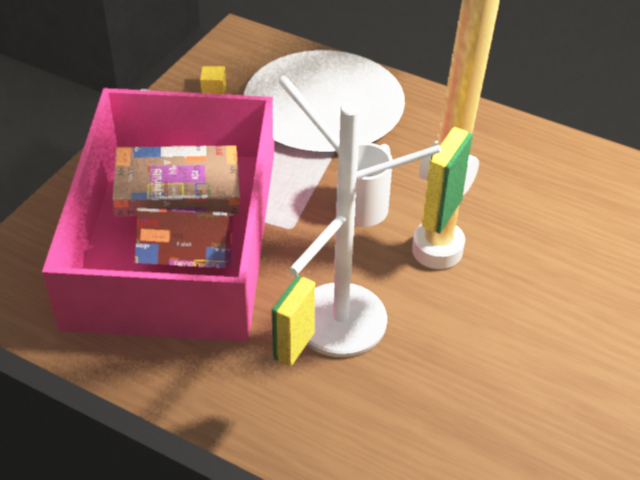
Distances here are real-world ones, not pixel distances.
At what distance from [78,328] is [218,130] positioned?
401 mm

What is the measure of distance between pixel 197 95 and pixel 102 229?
24.9cm

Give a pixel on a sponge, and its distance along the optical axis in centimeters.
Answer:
(293,320), 115.4 centimeters

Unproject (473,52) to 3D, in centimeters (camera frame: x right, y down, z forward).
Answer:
(18.6, -22.8, 124.9)

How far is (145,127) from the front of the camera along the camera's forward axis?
63.64 inches

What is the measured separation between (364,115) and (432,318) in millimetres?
442

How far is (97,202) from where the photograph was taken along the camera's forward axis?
1.54 metres

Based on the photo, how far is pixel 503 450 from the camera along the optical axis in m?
1.28

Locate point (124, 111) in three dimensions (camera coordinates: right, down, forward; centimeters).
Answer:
(-30.3, -19.9, 159.6)

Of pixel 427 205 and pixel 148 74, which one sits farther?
pixel 148 74

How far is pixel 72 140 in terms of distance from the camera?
2.67 m

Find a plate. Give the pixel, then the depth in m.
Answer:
(326, 94), 1.760 m

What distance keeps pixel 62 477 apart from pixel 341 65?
1.03 meters

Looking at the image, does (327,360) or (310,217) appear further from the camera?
(310,217)

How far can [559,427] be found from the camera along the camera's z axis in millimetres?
1304

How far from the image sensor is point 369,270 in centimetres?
148.6

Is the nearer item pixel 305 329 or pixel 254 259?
pixel 305 329

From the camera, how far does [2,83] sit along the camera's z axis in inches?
111.51

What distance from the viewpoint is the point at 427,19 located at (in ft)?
10.09
